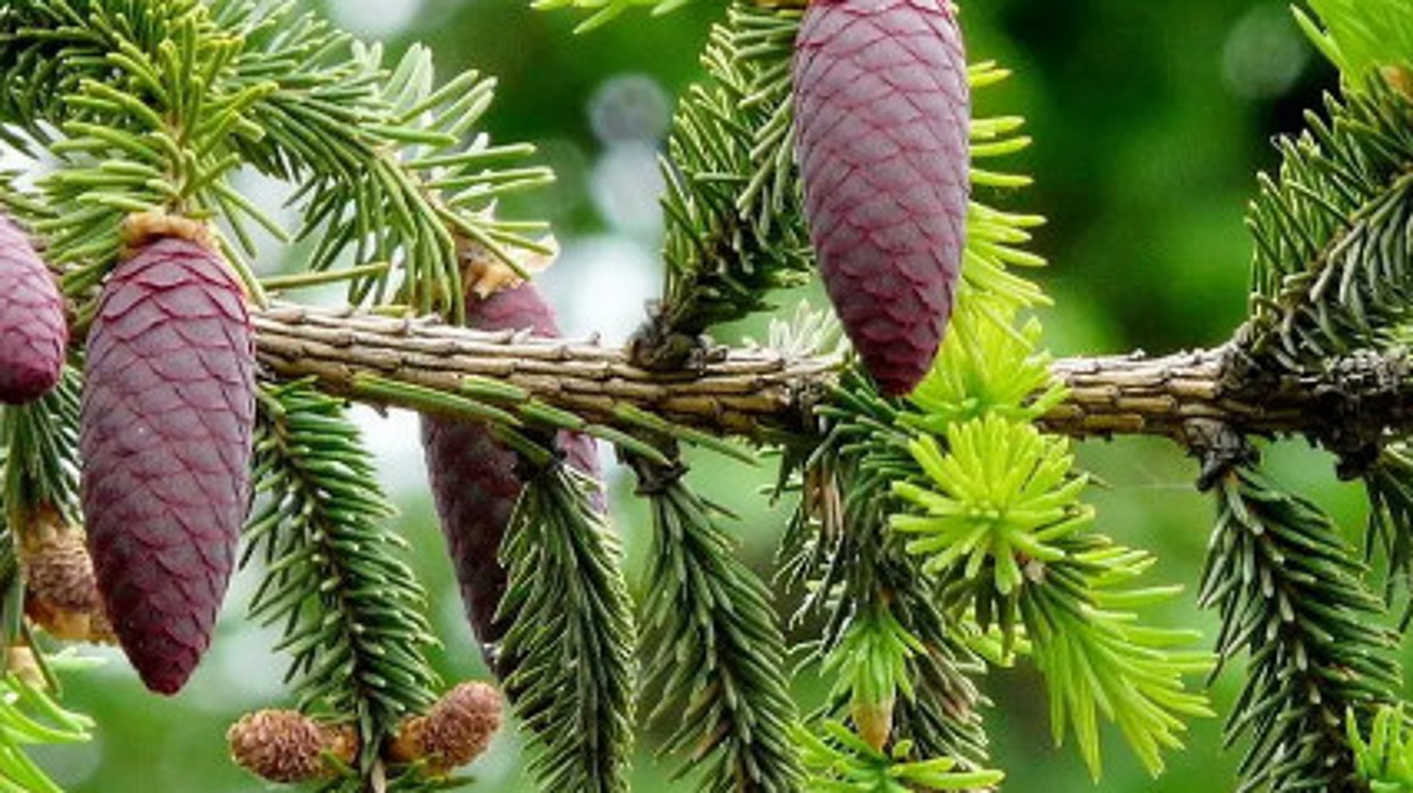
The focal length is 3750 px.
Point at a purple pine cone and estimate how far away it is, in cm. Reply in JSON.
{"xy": [167, 452], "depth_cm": 46.5}
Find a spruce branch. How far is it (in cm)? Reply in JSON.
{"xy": [804, 386], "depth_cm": 55.6}
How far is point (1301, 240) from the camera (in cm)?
55.2
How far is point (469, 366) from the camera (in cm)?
55.7
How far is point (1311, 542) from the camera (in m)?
0.553
